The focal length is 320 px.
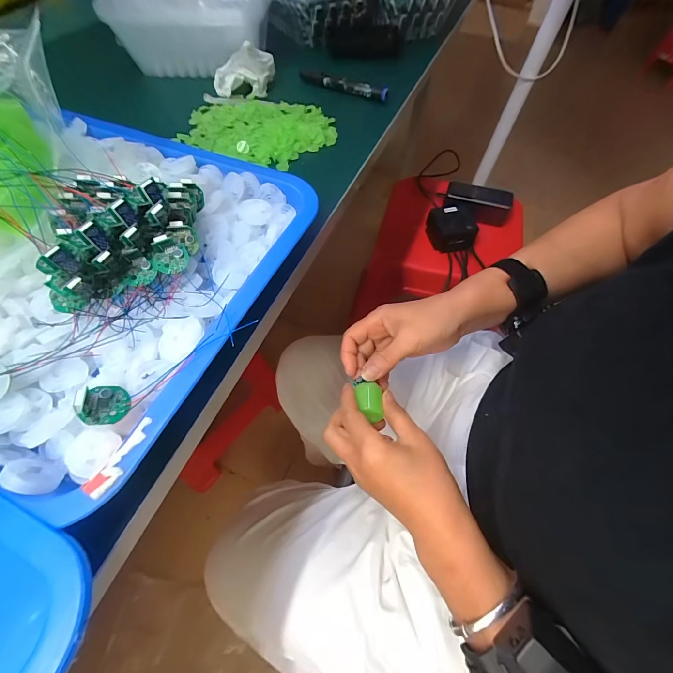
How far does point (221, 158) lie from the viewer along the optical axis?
305 mm

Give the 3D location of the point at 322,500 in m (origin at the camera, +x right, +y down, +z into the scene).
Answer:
(-0.019, 0.219, 0.429)

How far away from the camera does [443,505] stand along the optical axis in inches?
9.59

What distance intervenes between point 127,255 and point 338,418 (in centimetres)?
21.4

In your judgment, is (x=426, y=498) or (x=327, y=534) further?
(x=327, y=534)

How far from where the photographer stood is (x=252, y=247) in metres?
0.267

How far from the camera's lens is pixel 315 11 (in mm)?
430

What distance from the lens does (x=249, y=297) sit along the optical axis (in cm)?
22.6

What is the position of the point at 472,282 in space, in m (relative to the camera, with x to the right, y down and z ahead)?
(0.140, -0.056, 0.332)

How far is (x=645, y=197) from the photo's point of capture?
307 millimetres

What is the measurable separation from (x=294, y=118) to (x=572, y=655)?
504mm

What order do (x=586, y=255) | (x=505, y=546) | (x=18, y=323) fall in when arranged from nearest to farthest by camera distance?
(x=18, y=323), (x=505, y=546), (x=586, y=255)

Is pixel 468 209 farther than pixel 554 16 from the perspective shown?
No

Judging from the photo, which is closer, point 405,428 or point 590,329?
point 590,329

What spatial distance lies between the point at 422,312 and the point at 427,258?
0.344 metres

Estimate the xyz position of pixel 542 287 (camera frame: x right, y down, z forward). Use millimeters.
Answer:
(209, -49, 326)

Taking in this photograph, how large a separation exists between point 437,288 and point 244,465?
0.678 metres

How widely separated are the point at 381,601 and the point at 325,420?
0.223m

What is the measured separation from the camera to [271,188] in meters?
0.288

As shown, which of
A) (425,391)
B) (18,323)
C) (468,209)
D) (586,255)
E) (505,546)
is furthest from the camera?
(468,209)

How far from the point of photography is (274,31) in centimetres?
43.2

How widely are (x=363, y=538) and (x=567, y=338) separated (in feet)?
0.982

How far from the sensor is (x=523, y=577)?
0.731 ft
